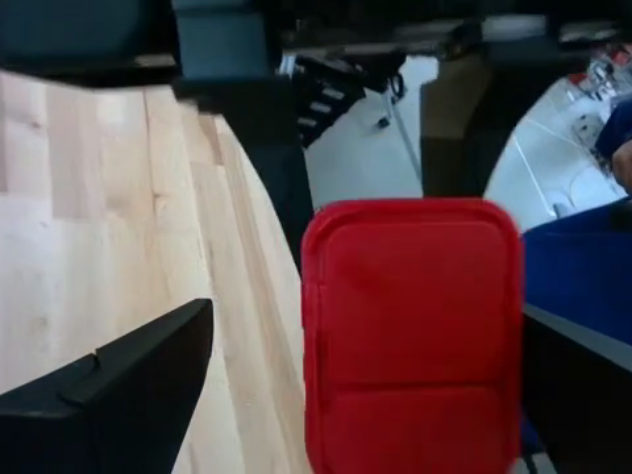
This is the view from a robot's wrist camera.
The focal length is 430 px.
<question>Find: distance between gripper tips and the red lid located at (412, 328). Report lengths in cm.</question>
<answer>2</answer>
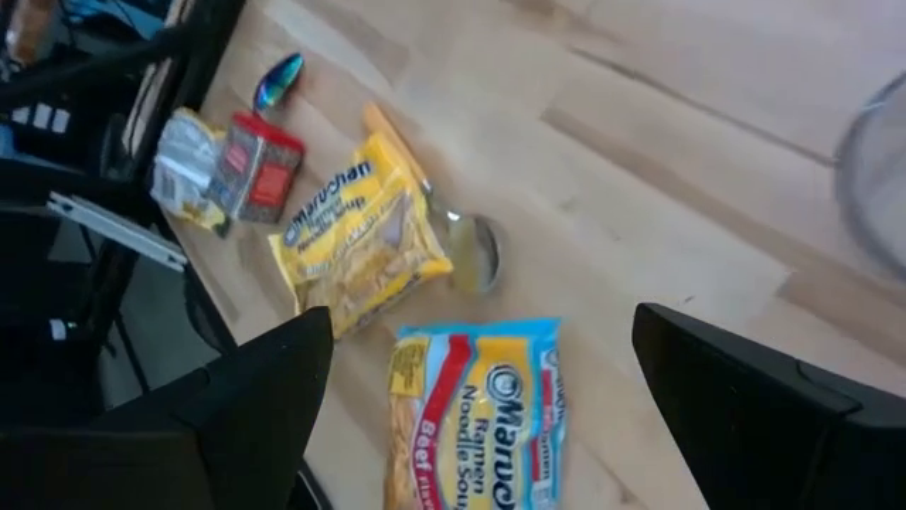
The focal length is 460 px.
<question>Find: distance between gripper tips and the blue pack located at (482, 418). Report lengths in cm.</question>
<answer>15</answer>
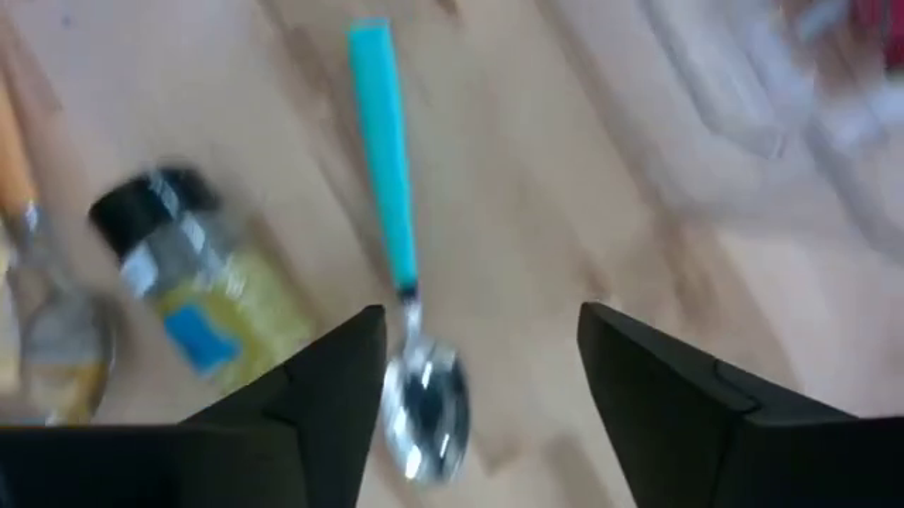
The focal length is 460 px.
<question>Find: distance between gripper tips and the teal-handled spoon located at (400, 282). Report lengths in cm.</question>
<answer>9</answer>
